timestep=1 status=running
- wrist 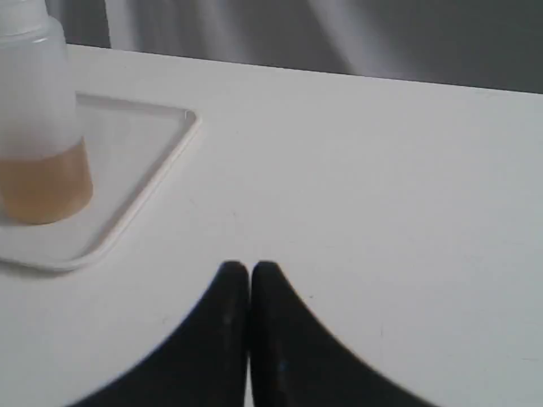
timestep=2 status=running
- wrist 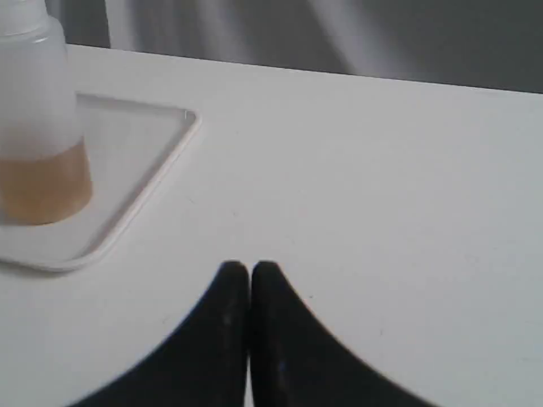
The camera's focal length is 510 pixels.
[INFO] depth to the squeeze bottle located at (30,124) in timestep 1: 34.9 cm
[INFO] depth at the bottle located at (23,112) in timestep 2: 34.3 cm
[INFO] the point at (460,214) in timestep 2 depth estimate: 44.3 cm
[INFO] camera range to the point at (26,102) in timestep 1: 33.9 cm
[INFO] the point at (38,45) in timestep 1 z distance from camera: 32.8 cm
